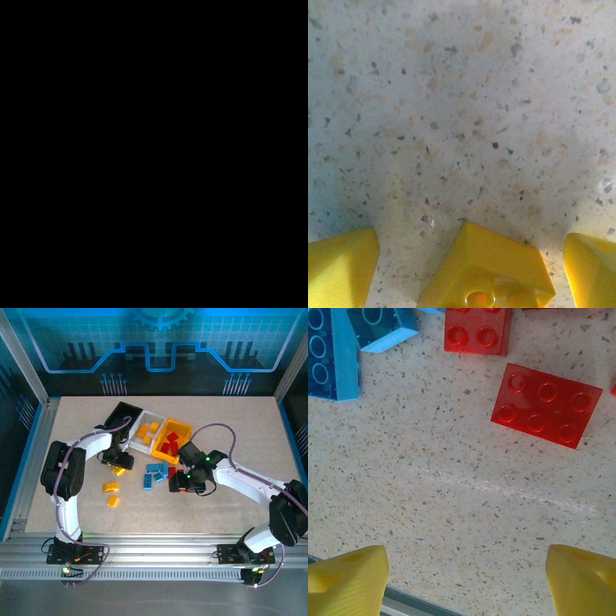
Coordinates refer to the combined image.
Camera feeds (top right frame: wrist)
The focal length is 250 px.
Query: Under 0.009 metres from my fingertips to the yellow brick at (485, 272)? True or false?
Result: False
